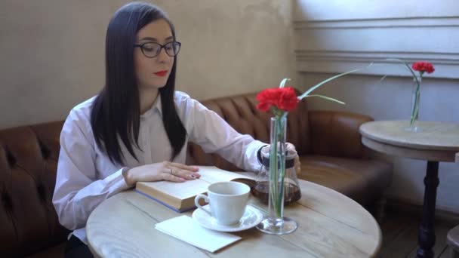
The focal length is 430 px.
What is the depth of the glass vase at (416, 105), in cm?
217.0
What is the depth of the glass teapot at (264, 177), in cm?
111.0
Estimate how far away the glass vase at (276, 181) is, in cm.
94.0
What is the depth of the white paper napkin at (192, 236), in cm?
94.0
